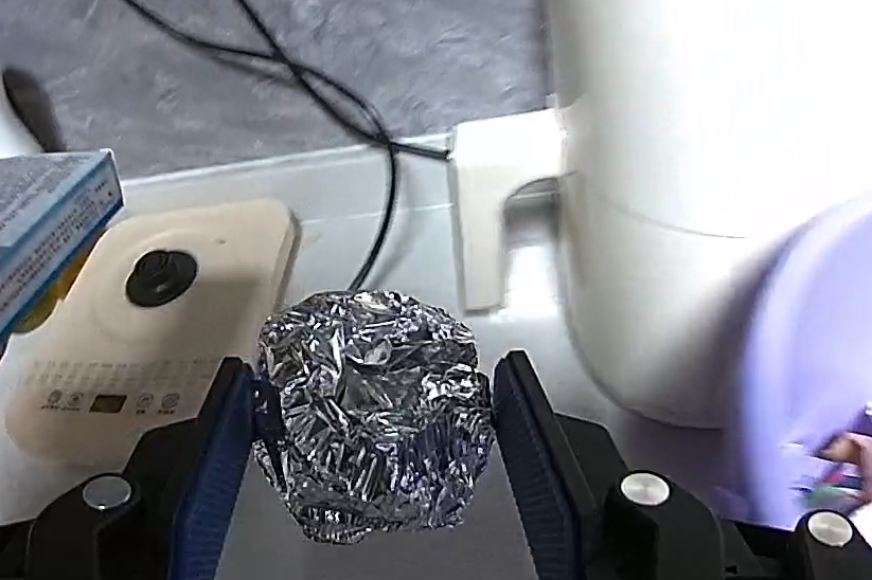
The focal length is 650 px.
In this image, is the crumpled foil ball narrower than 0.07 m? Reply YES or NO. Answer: YES
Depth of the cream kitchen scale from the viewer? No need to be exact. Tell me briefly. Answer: Its depth is about 0.41 m.
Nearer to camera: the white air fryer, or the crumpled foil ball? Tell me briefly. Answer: the crumpled foil ball
